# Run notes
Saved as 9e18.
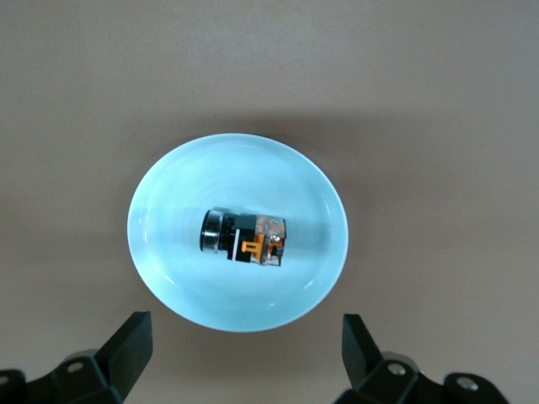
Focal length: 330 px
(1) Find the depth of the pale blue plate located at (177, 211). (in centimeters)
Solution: 28
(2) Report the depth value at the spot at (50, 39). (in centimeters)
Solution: 24
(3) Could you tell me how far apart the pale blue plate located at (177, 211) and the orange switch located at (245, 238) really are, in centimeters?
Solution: 7
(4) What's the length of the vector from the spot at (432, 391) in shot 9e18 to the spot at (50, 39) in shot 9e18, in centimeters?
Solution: 31
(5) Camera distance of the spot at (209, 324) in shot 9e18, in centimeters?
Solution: 30
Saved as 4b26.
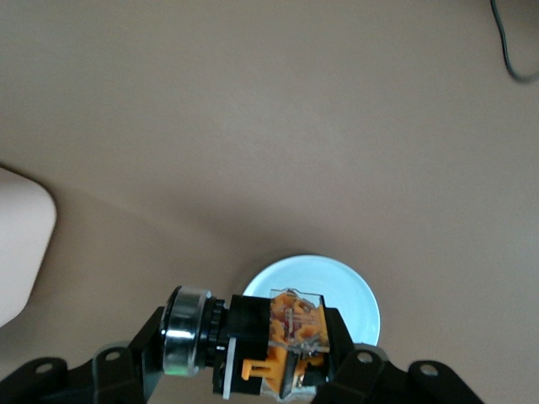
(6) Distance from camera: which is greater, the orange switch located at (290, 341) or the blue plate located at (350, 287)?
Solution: blue plate
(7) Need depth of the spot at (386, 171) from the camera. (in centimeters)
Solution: 42
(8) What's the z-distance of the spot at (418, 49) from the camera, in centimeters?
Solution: 40
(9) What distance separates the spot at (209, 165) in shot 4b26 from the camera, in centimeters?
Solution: 42
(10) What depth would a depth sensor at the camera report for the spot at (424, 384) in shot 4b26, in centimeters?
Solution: 10
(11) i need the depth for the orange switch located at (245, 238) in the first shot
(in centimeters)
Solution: 25
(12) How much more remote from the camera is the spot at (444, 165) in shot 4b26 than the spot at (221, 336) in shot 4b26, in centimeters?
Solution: 29
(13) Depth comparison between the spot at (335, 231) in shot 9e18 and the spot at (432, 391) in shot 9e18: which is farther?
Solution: spot at (335, 231) in shot 9e18
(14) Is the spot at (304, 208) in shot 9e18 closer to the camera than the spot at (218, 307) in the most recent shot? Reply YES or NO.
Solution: NO.
